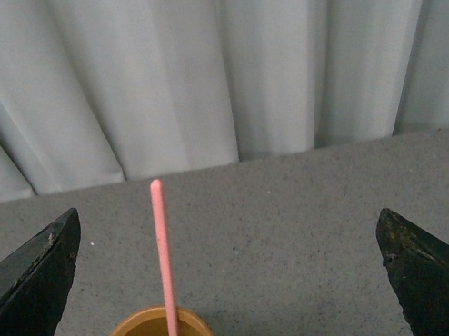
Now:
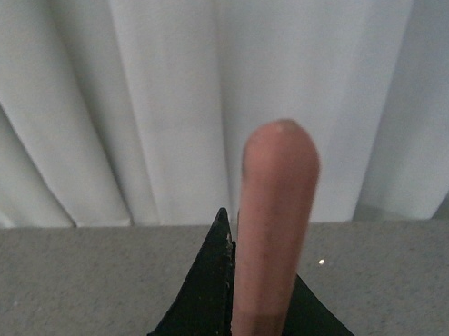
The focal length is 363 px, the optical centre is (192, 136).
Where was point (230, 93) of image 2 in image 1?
[74, 46]
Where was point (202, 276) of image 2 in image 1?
on the gripper
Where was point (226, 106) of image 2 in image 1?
[75, 59]
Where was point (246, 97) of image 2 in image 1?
[90, 48]
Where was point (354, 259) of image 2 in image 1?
[231, 195]
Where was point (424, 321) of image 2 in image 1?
[285, 237]
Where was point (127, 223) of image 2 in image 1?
[29, 195]
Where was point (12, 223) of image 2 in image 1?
out of view
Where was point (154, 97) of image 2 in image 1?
out of view
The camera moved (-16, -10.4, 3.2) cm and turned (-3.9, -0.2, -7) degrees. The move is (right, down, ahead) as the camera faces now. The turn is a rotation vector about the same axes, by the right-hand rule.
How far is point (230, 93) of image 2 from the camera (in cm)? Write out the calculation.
Same point in image 1: (74, 46)
Lens distortion: small
Corrected for the turn = (74, 46) rotated by (3.9, 0.2, 7) degrees = (87, 5)
Shift in x = 87 − 230 = -143 px
Pixels from centre = 87 − 192 = -105 px
Depth = (focal length × move right − pixels from centre × move ahead) ÷ shift = (363 × (-16) − (-105) × 3.2) ÷ (-143) = (-5808 − (-336)) ÷ (-143) = -5472 ÷ (-143) = 38.3 cm
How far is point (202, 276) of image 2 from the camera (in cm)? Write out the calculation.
Same point in image 1: it moves with the camera, so can't triangulate
Depth by eye ≈ 7.2 cm
